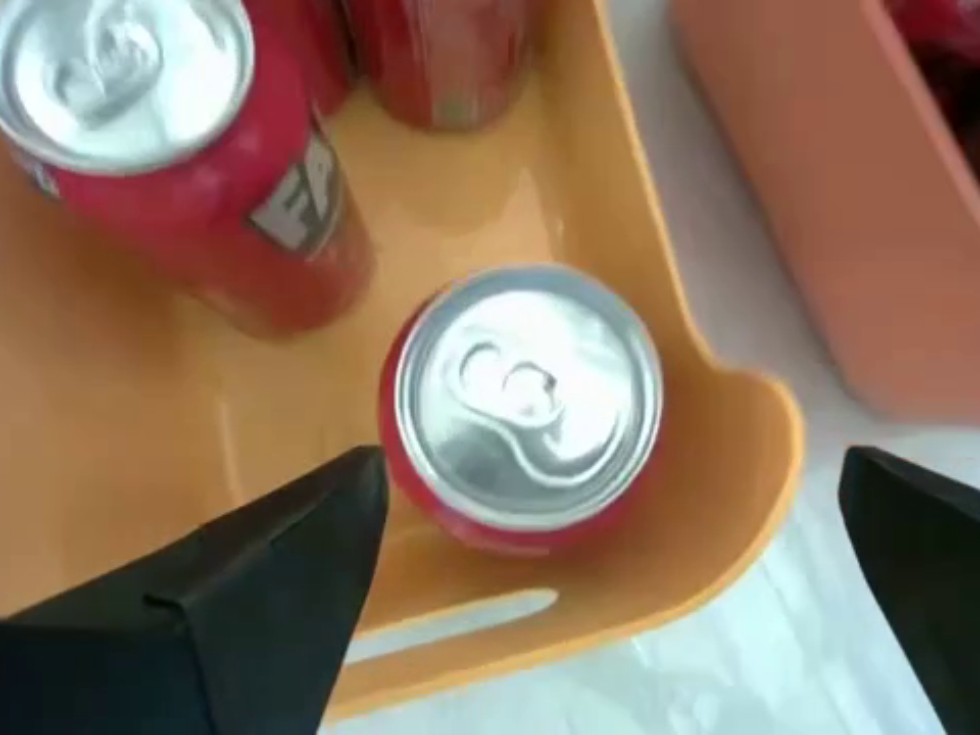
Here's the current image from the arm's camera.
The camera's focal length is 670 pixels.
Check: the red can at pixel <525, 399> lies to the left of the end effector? yep
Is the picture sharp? No, it's rather soft and blurry.
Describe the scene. Several cans stand in an orange tray, seen from above, with dark gripper fingers on either side at the bottom of the view. A salmon-coloured container sits at the upper right. The surface underneath is whitish.
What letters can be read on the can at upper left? The letters "FA" are visible on its side.
